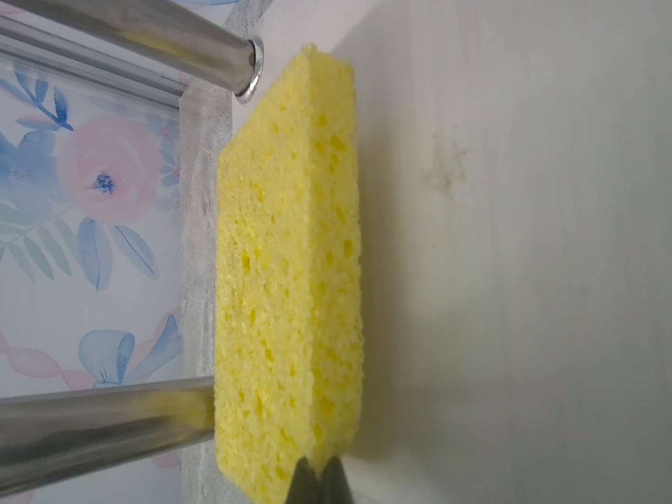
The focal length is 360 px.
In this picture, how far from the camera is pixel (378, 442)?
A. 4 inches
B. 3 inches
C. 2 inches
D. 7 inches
A
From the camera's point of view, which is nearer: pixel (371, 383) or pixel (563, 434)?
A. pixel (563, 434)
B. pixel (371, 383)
A
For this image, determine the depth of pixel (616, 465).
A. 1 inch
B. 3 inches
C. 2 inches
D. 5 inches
B
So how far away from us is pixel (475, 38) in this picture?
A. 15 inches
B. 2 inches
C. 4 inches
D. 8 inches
C
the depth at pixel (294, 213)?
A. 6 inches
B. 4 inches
B
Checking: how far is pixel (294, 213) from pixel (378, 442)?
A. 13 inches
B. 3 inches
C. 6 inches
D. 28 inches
B
